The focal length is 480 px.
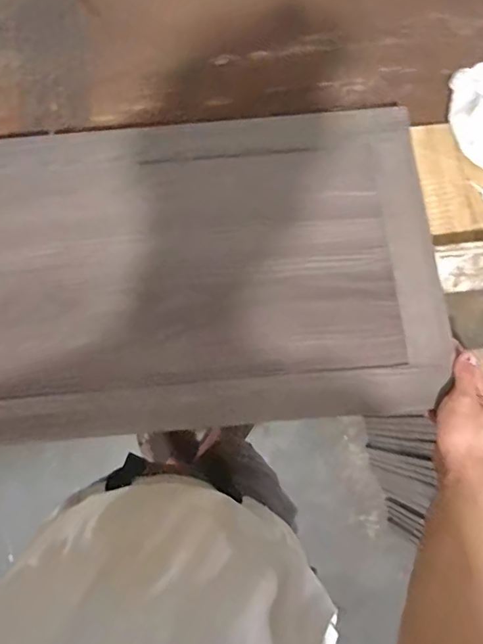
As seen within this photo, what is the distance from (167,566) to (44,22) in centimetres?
74.5

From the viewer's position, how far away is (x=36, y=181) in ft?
1.950

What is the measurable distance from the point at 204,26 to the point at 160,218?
1.151 feet

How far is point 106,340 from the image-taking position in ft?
1.857

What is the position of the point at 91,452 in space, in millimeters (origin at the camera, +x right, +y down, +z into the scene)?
(-453, 386, 1478)

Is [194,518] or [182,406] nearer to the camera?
[194,518]

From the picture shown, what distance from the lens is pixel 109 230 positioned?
59.1 centimetres

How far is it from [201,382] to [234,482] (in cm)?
19.8

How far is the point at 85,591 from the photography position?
0.331 meters

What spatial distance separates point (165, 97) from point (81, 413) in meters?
0.442

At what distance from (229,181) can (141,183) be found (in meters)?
0.113

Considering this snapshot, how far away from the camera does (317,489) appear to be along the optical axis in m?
1.372

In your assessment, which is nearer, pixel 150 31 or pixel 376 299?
pixel 376 299

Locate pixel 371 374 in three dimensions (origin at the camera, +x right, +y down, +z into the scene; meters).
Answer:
(0.148, 0.058, 0.568)

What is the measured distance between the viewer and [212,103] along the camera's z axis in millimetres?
663

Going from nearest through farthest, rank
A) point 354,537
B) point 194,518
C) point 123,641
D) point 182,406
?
point 123,641 < point 194,518 < point 182,406 < point 354,537

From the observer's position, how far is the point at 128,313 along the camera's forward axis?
1.876ft

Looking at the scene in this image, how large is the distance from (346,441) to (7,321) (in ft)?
3.521

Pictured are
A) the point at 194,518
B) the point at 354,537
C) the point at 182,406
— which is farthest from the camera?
the point at 354,537

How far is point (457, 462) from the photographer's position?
1.696 ft

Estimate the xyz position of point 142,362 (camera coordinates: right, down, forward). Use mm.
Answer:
(-115, 45, 562)

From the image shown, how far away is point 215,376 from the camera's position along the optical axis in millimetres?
557
